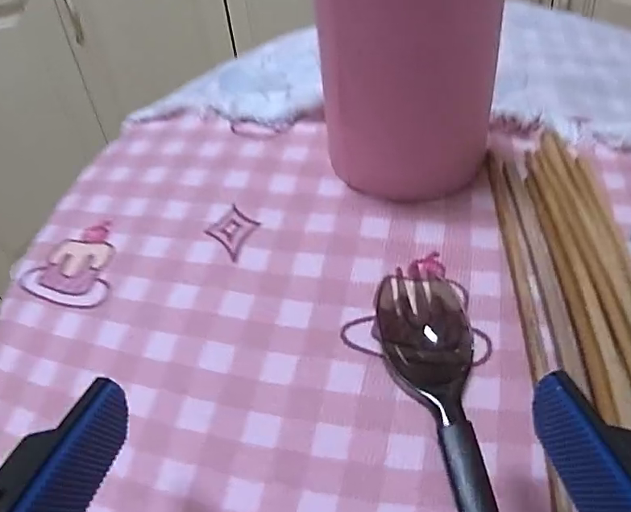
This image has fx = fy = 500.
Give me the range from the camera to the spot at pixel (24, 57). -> 0.813 meters
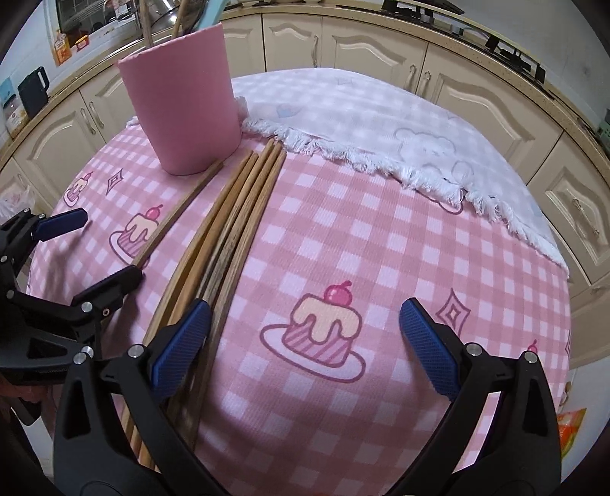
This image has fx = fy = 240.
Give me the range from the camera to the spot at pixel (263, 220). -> 0.148 meters
